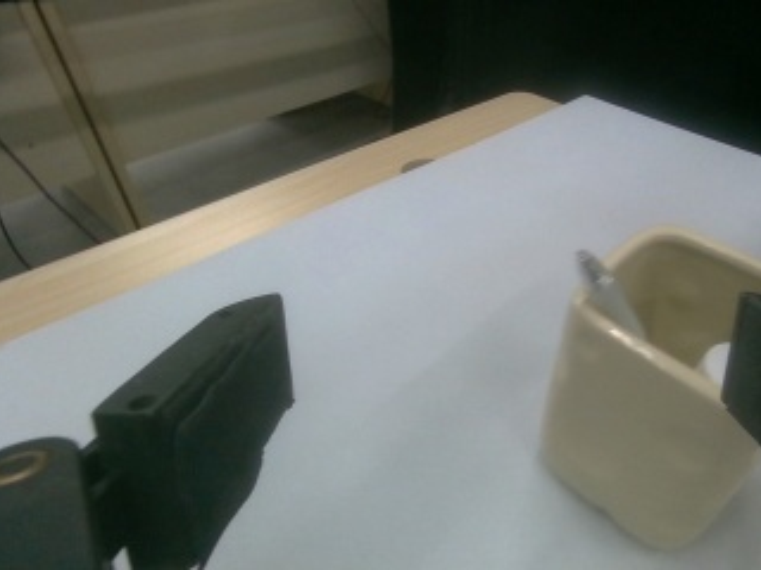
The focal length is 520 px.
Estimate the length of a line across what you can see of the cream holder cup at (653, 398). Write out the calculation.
Physical size ≈ 12.4 cm
Edges: (595, 504), (734, 252)
Apparent size = sqrt((734 - 595)^2 + (504 - 252)^2) = 288 px
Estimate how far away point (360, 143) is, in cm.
195.0
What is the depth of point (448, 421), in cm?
27.3
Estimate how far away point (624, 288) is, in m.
0.23
